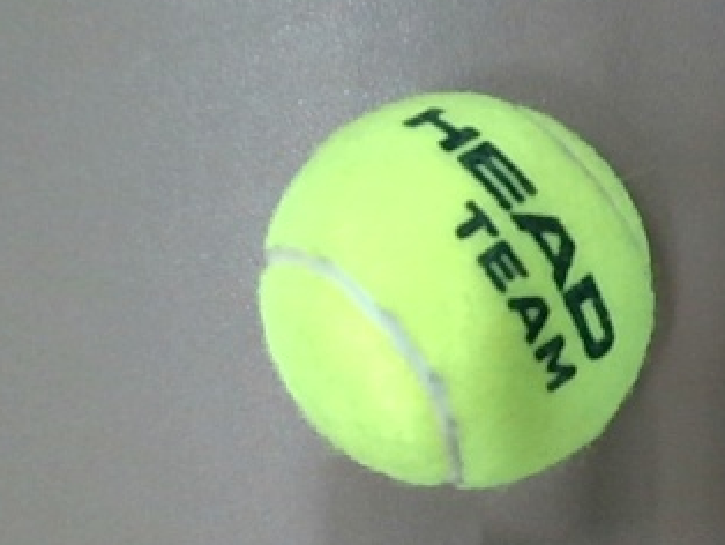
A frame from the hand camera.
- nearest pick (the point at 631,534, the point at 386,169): the point at 386,169
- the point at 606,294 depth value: 4.7 inches
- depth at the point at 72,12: 7.2 inches
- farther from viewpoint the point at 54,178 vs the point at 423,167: the point at 54,178
